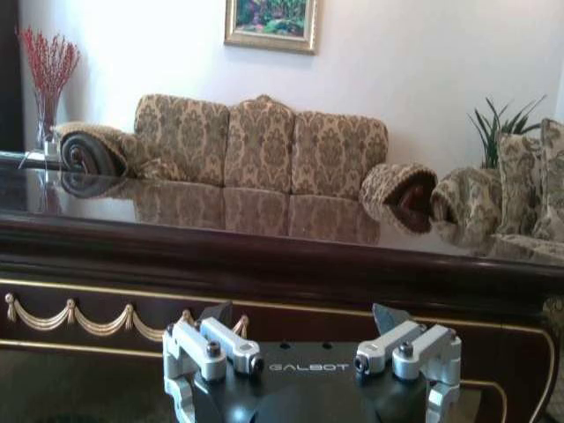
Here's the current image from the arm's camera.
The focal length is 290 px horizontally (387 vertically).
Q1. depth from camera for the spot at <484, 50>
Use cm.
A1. Estimated at 252.8 cm.

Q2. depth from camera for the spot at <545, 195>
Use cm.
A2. Estimated at 122.4 cm.

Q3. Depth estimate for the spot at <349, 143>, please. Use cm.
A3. Its depth is about 227.6 cm.

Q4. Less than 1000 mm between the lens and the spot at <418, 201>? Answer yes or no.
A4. no

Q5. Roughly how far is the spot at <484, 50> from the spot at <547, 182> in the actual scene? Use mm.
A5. roughly 1755 mm

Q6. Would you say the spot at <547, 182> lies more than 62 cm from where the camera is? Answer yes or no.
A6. yes

